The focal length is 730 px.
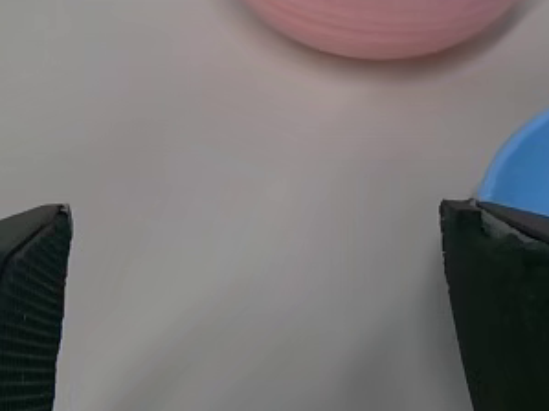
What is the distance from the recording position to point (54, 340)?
0.302 ft

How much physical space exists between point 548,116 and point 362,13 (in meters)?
0.07

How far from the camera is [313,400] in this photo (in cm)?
19.6

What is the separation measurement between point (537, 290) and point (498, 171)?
12.2 cm

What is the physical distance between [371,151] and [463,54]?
66 mm

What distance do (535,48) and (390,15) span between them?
0.251ft

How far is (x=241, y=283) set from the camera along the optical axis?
0.22 metres

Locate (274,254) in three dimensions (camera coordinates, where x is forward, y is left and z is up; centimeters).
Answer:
(22.5, 0.0, -1.5)

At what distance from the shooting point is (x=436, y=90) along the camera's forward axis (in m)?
0.27

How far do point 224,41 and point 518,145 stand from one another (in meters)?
0.12

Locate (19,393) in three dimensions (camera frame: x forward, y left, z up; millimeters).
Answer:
(75, 27, -20)

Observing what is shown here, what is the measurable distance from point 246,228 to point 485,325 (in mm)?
142

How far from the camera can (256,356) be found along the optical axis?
0.20 metres

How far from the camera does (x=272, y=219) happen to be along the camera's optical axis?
0.23 metres

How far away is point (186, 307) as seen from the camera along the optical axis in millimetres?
210

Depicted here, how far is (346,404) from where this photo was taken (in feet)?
0.64

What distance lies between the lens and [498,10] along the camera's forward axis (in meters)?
0.26

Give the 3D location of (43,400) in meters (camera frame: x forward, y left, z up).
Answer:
(0.085, 0.028, -0.023)
